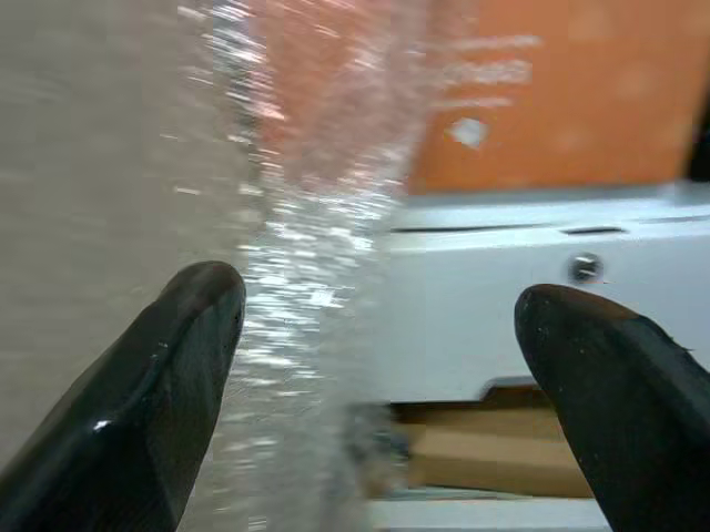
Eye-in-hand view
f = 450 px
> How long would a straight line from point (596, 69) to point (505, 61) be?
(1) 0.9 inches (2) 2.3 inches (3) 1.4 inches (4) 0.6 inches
(2)
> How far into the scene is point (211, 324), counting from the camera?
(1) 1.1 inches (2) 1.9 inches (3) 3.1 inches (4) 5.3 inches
(3)
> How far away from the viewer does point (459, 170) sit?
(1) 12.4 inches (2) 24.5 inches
(1)
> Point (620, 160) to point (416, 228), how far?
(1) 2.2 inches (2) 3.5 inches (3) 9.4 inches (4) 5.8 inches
(4)
